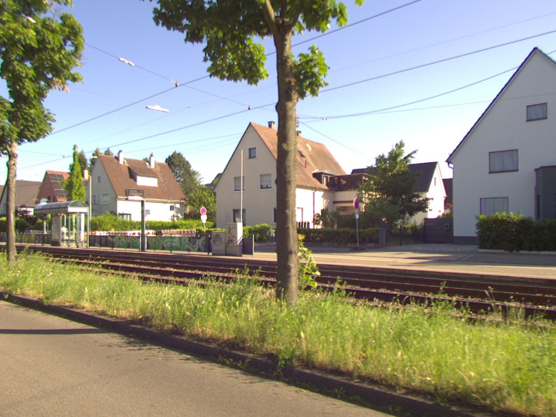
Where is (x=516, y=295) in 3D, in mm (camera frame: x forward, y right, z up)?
(10056, 5418, -1935)

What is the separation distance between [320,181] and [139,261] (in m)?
25.5

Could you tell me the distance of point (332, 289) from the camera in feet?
36.0

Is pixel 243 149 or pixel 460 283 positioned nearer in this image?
pixel 460 283

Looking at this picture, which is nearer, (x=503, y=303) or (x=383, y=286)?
(x=503, y=303)

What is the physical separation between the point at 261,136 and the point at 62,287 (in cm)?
3277

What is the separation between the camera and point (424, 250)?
2615 cm

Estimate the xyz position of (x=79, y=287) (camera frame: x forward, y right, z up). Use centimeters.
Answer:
(957, -453, -175)

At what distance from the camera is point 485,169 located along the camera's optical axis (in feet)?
91.3

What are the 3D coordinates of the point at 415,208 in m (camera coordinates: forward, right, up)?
(31.06, 9.67, 0.01)

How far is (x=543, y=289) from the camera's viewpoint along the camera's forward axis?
10.3 m

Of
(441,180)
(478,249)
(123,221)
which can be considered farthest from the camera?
(441,180)

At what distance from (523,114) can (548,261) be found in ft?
38.0

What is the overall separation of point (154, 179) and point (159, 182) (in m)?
2.08

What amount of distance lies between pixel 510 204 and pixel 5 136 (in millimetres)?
26450

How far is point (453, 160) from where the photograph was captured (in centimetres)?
2896

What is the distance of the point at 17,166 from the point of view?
1245cm

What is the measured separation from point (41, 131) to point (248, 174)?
1111 inches

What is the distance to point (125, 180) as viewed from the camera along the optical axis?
191ft

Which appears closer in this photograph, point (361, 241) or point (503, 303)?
point (503, 303)

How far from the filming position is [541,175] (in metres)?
24.8

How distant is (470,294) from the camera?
9385mm

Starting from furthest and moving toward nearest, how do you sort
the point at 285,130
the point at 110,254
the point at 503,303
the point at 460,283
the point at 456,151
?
the point at 456,151, the point at 110,254, the point at 460,283, the point at 503,303, the point at 285,130
